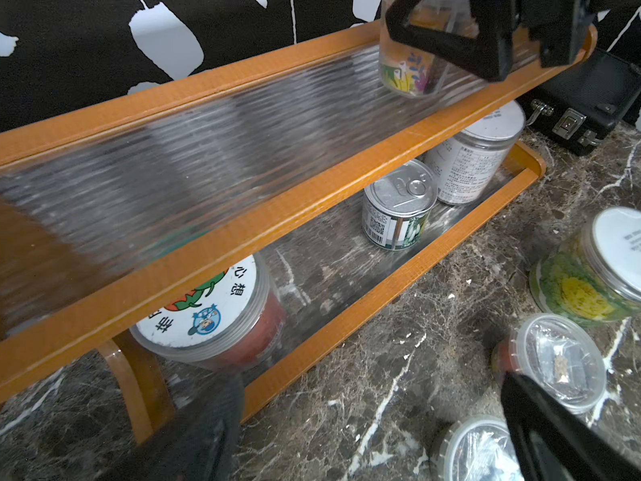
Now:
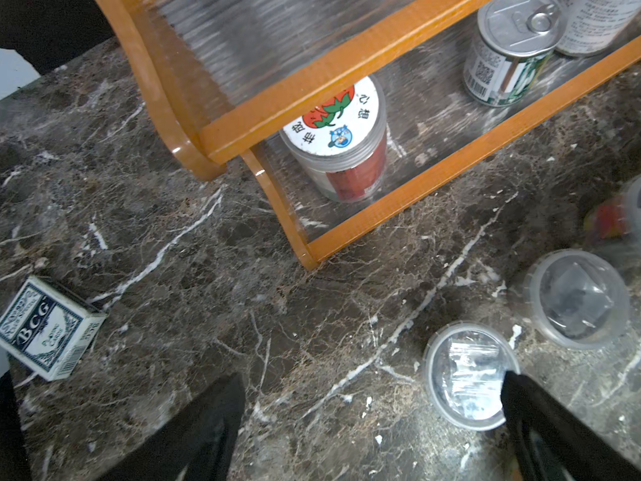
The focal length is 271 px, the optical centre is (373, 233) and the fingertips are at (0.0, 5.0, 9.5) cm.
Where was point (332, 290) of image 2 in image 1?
out of view
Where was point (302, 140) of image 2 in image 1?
[154, 328]
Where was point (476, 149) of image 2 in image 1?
[379, 295]
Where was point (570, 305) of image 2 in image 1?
out of view
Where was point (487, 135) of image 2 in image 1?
[388, 279]
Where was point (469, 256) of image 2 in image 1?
[384, 420]
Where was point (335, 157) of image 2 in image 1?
[197, 346]
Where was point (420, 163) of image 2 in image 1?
[325, 311]
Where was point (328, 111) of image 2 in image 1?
[197, 289]
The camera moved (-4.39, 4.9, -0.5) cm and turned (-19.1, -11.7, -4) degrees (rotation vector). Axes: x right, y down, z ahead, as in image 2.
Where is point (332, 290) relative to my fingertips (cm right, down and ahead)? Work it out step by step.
In image 1: out of view, so can't triangulate
Depth ≈ 27.8 cm
Right of the camera ≈ -4.2 cm
Down from the camera ≈ 5.5 cm
From the fingertips = (right, down, depth) - fingertips = (-4.2, 5.5, 27.8) - (0.0, 5.0, 9.5) = (-4.2, 0.5, 18.3) cm
Between the fingers? no
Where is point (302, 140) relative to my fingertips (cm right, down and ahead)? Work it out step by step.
In image 1: (154, 328)
Lens distortion: small, but non-square pixels can throw off triangulation
Depth ≈ 19.6 cm
Right of the camera ≈ -5.1 cm
Down from the camera ≈ -6.3 cm
From the fingertips = (right, down, depth) - fingertips = (-5.1, -6.3, 19.6) - (0.0, 5.0, 9.5) = (-5.1, -11.3, 10.1) cm
Between the fingers? no
